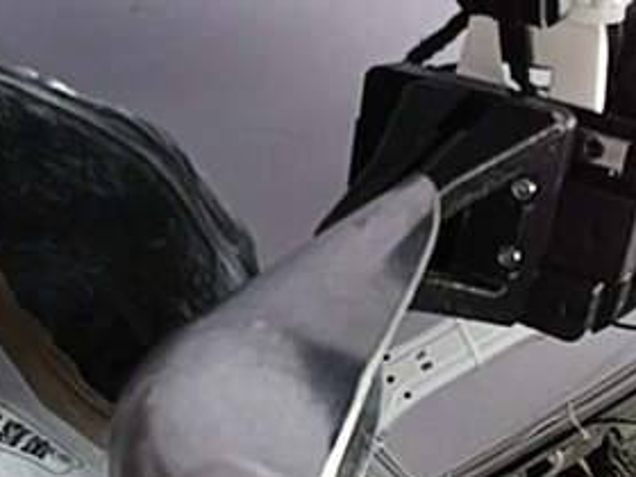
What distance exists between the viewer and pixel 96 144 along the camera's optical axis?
0.24 m

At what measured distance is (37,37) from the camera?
76.1 cm

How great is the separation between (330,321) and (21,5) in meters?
0.76

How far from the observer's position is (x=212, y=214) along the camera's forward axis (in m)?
0.25

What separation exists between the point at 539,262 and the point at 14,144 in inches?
6.78

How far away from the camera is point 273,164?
0.77 metres

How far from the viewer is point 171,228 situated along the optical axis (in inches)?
10.19

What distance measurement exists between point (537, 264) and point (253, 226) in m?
0.59

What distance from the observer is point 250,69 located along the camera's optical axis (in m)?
0.73

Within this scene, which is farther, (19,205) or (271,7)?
(271,7)

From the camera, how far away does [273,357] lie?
0.10 m

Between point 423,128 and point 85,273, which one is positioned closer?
point 423,128

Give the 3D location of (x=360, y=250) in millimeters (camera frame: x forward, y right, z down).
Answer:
(130, 7, 2)

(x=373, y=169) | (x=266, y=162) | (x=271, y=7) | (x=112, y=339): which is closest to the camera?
(x=373, y=169)

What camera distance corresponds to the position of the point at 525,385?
81.1 centimetres

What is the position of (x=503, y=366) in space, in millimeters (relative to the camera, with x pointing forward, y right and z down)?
(807, 201, 140)

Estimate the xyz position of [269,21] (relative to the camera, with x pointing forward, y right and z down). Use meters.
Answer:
(0.715, -0.047, -0.209)

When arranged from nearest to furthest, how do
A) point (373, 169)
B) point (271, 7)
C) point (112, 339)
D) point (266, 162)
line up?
point (373, 169), point (112, 339), point (271, 7), point (266, 162)

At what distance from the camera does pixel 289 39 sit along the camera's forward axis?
71.8 cm

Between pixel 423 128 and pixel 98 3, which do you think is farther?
pixel 98 3

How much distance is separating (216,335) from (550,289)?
0.14 meters

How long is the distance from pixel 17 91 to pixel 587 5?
0.18 m

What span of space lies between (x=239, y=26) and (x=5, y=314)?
0.59 m
